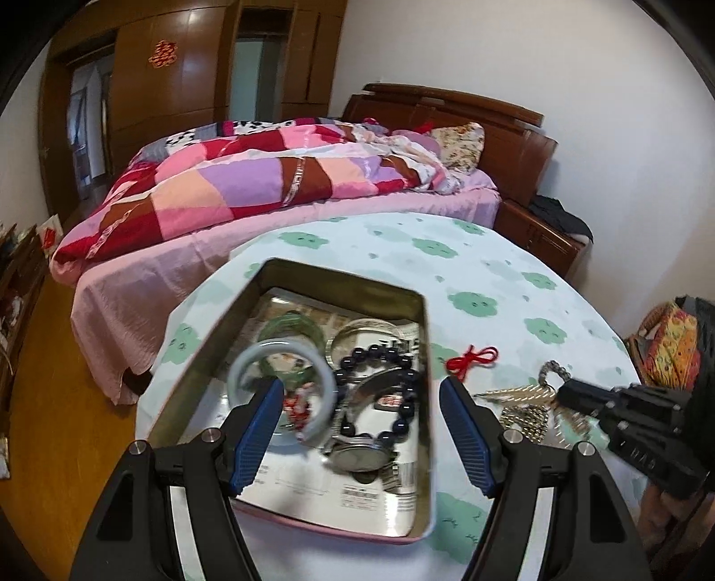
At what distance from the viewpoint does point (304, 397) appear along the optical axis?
171 millimetres

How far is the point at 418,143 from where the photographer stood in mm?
1255

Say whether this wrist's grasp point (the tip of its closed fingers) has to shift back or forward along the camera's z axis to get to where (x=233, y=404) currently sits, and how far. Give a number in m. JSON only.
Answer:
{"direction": "forward", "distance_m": 0.022}

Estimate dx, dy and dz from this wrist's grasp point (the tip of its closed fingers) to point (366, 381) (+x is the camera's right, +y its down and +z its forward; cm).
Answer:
(0.5, 1.7, 5.9)

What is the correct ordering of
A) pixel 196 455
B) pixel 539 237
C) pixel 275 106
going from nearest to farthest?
pixel 196 455 → pixel 539 237 → pixel 275 106

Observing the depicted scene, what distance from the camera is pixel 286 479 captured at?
139 mm

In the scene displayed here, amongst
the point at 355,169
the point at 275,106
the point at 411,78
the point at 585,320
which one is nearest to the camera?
the point at 585,320

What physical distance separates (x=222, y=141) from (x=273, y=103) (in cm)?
238.4

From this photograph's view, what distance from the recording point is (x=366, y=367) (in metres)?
0.222

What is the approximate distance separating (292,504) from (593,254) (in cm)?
187.5

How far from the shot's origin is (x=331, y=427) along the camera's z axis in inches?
6.80

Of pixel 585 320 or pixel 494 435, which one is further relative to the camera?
pixel 585 320

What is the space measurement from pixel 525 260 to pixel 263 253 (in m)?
0.417

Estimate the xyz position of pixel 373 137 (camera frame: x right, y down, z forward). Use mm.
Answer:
(74, -975, 1359)

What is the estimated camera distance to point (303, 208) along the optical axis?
0.799 metres

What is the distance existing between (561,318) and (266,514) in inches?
15.79

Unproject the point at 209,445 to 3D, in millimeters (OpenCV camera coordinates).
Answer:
(-46, 42, 67)

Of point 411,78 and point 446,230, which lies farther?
point 411,78

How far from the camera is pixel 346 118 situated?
89.31 inches

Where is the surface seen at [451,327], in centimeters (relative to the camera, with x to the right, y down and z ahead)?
(9.5, 2.1, 27.7)

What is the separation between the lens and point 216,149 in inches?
30.69

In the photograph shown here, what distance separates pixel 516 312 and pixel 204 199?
29.66 inches

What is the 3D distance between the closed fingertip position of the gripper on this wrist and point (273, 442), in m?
0.074

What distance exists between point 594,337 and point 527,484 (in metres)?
0.379

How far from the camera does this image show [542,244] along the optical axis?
119.1cm

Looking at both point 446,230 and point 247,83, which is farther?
point 247,83

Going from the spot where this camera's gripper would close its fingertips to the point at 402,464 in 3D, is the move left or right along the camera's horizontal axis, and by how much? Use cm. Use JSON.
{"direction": "right", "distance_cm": 2.8}
